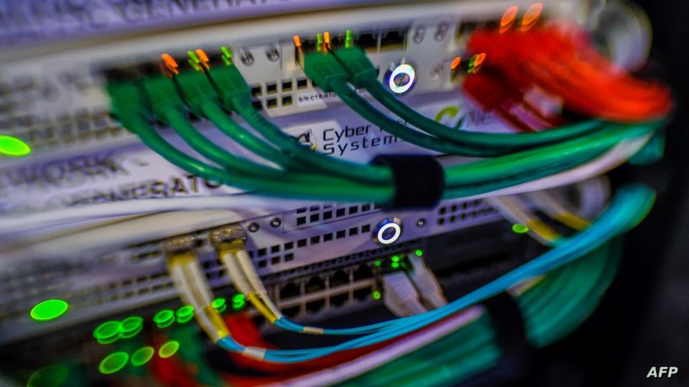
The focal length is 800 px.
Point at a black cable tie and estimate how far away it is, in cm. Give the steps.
Location: (415, 180)
Endpoints: (381, 155), (439, 200)
Apparent size = sqrt((439 - 381)^2 + (200 - 155)^2) = 73 px
Real size ≈ 3.6 cm
Distance = focal length * real size / apparent size = 800 * 3.6 / 73 = 39.5 cm
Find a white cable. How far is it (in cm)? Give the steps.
Location: (577, 172)
Endpoints: (467, 199), (649, 138)
Apparent size = sqrt((649 - 467)^2 + (199 - 138)^2) = 192 px
Real size ≈ 10.8 cm
Distance = focal length * real size / apparent size = 800 * 10.8 / 192 = 45.0 cm
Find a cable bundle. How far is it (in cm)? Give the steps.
Location: (565, 72)
Endpoints: (467, 45), (671, 106)
Apparent size = sqrt((671 - 467)^2 + (106 - 45)^2) = 213 px
Real size ≈ 11.7 cm
Distance = focal length * real size / apparent size = 800 * 11.7 / 213 = 43.9 cm
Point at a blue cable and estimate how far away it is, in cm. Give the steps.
Location: (545, 263)
Endpoints: (224, 347), (649, 209)
Apparent size = sqrt((649 - 224)^2 + (347 - 209)^2) = 447 px
Real size ≈ 25.9 cm
Distance = focal length * real size / apparent size = 800 * 25.9 / 447 = 46.4 cm
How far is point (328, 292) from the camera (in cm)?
51.4
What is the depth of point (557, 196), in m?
0.54
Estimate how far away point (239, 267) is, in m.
0.45
